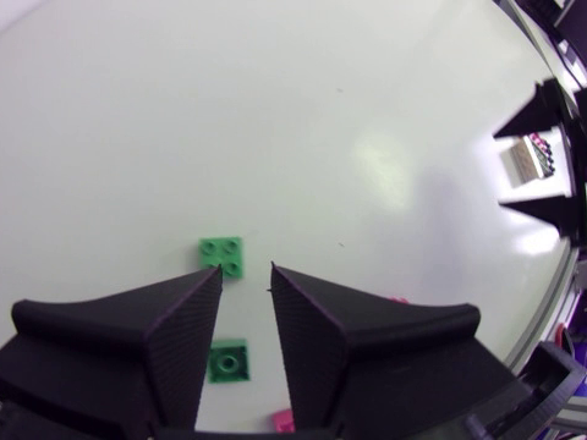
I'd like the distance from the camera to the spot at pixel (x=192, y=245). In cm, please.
21.1 cm
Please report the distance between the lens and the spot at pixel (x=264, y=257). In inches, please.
8.7 in
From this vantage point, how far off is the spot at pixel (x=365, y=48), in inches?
11.5 in
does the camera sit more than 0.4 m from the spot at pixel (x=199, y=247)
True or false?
false
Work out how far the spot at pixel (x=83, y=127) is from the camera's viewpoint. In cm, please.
20.8 cm
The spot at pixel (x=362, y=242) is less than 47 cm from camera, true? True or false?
true
